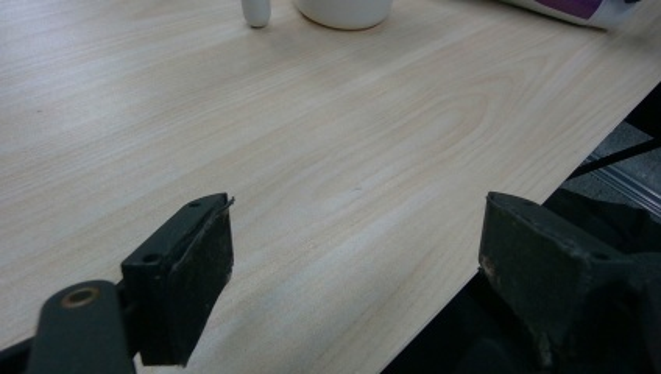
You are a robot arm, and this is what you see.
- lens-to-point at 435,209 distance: 15 centimetres
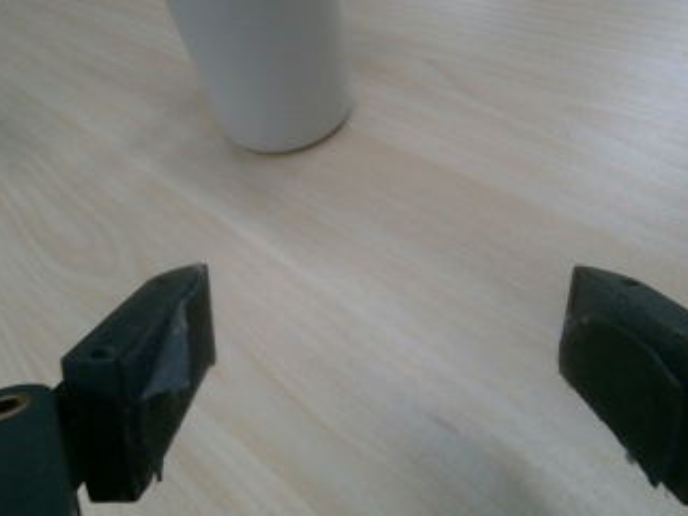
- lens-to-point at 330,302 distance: 17 centimetres
